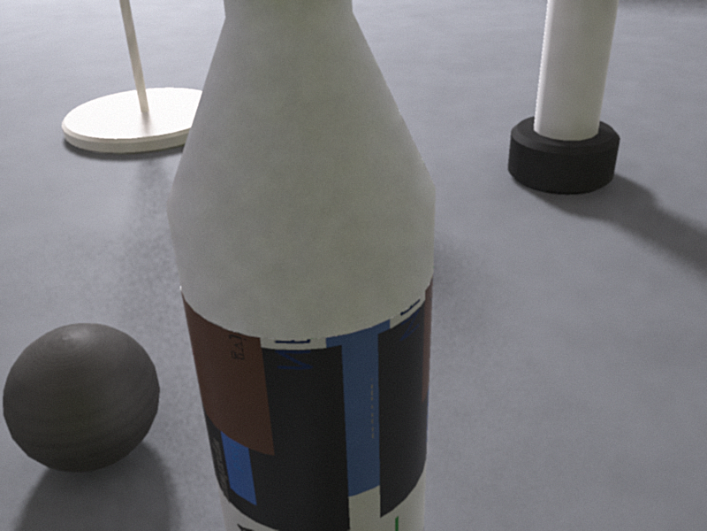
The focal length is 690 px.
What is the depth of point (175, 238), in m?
0.151
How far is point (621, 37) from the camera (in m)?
0.849
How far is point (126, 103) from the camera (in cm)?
63.4
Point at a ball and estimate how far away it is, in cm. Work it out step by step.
Pixel: (80, 397)
Endpoints: (81, 323), (81, 472)
Apparent size = 472 - 323 = 149 px
Actual size ≈ 5.4 cm
Depth = focal length * actual size / apparent size = 690 * 5.4 / 149 = 25.0 cm
